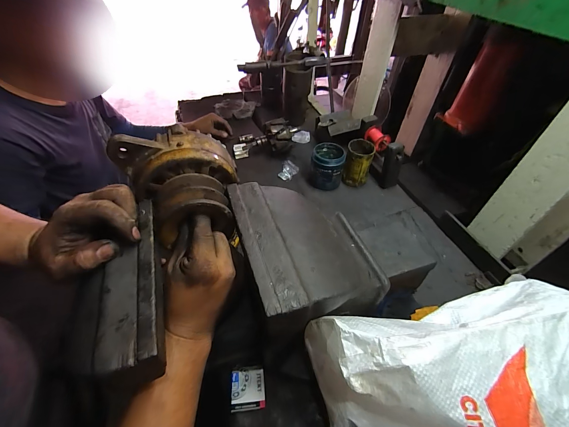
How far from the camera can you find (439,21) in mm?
1007

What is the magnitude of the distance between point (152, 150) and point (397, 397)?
389mm

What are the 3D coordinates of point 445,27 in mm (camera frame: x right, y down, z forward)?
(597, -687, 1009)

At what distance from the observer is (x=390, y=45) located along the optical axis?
3.074 feet

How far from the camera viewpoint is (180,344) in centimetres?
29.9

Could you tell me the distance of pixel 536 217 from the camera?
594mm

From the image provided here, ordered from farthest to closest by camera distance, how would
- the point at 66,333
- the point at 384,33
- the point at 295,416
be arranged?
the point at 384,33
the point at 295,416
the point at 66,333

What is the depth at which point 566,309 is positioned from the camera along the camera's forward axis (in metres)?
0.323

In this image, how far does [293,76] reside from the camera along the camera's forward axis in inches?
33.05

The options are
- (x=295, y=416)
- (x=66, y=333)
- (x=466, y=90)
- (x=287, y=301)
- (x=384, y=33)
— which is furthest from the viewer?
(x=384, y=33)

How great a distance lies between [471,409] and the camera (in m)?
0.260

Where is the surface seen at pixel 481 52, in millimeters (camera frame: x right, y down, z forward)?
(520, -425, 719)

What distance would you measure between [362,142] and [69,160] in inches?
30.62

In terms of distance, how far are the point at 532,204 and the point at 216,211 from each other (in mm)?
676

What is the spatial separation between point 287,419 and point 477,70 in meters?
0.948

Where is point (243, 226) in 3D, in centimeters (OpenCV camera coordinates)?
(-4.9, 1.6, 32.5)

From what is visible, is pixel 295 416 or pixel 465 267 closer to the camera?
pixel 295 416

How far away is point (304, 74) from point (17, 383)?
87.8 centimetres

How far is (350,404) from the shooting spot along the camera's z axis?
348 mm

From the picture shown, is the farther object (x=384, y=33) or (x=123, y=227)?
(x=384, y=33)

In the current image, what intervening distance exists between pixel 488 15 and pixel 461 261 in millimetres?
538

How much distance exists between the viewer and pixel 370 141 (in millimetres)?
782

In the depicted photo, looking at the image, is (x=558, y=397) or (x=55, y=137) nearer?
(x=558, y=397)
